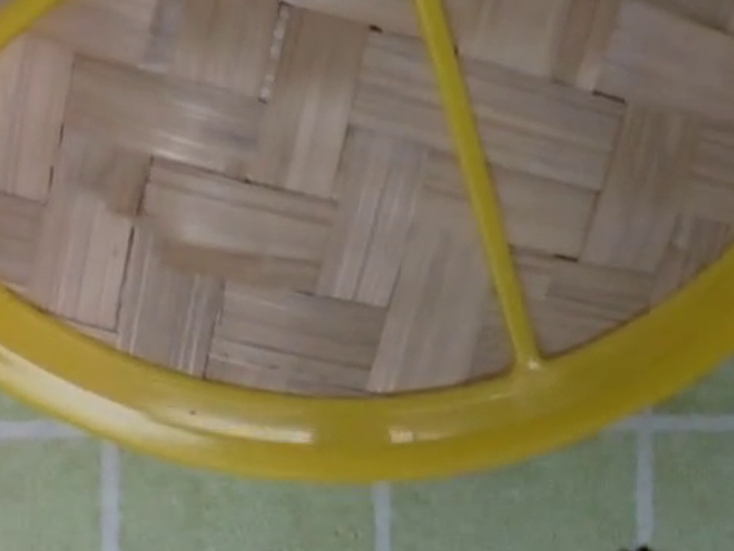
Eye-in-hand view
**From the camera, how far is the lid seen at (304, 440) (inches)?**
8.7 in from the camera.

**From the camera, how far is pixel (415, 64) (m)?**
Depth: 0.216 m.

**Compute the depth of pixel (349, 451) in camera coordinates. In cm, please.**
Roughly 22.0 cm from the viewpoint.

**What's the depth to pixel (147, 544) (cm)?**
23.5 cm or so.

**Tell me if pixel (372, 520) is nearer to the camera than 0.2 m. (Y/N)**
N

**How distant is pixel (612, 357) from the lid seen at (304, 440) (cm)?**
Looks like 5.1 cm.

